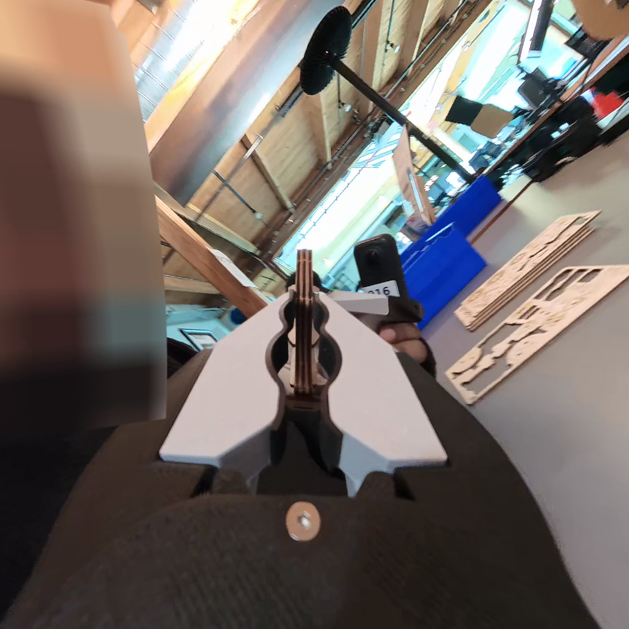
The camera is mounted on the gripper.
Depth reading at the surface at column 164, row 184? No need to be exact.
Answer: Around 2384 mm.
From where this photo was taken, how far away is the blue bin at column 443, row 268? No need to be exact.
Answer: Around 572 mm.
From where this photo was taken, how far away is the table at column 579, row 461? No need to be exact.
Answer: Around 158 mm.
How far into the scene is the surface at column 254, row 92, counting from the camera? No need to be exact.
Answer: Around 2374 mm.
